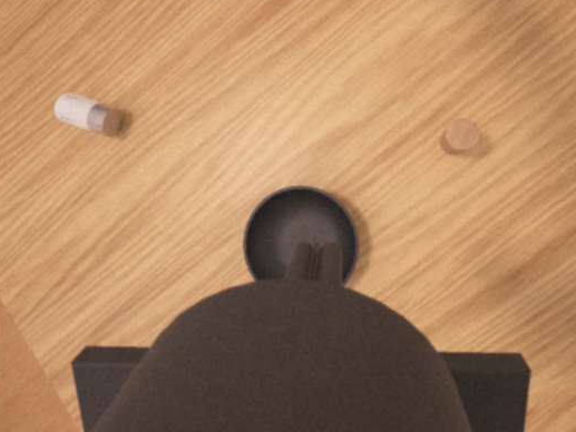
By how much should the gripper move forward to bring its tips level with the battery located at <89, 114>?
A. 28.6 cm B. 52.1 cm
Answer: A. 28.6 cm
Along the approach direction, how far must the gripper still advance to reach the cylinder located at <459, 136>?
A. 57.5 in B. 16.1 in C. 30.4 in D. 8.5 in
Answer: D. 8.5 in
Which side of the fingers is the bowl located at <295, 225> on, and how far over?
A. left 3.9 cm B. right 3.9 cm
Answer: A. left 3.9 cm
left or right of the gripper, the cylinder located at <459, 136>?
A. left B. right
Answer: B. right
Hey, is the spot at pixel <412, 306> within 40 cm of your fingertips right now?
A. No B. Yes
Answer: B. Yes
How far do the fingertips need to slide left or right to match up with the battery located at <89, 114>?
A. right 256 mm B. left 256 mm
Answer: B. left 256 mm
